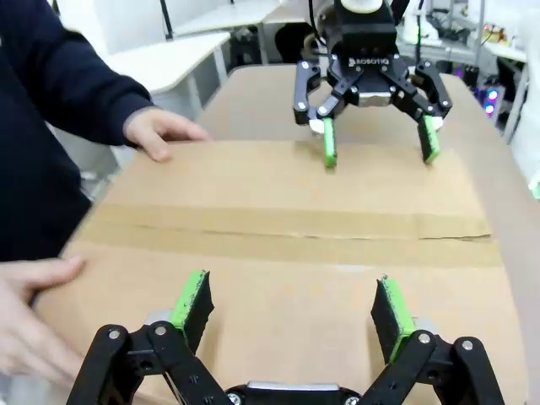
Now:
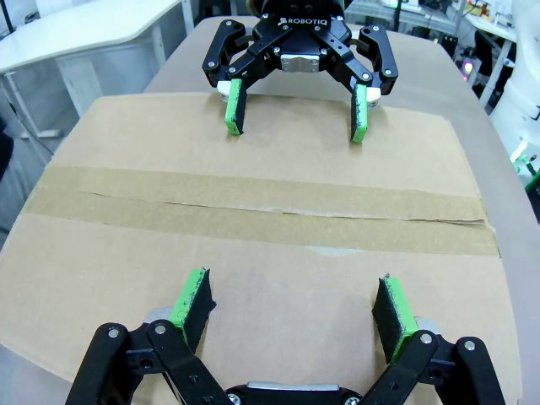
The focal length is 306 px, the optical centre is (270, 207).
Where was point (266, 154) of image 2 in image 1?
[296, 192]
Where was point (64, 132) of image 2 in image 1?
[102, 176]
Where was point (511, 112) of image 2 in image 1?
[529, 136]
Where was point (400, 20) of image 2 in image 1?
[421, 56]
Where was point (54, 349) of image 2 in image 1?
hidden
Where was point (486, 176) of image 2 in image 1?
[505, 201]
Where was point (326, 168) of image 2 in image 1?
[347, 201]
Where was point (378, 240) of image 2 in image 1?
[391, 258]
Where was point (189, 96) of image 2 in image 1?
[228, 144]
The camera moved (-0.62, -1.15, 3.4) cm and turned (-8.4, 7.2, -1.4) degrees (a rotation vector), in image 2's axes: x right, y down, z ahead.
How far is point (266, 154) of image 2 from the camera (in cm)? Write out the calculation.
In image 1: (296, 192)
Lens distortion: small
With the camera's turn undone = (296, 192) rotated by (8.4, -7.2, 1.4) degrees = (258, 147)
Shift in x = 258 − 266 = -8 px, too small to triangulate
Estimated depth ≈ 20.4 cm
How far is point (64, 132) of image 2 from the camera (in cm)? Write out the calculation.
In image 1: (102, 176)
Lens distortion: too large to triangulate
Estimated depth ≈ 170.7 cm
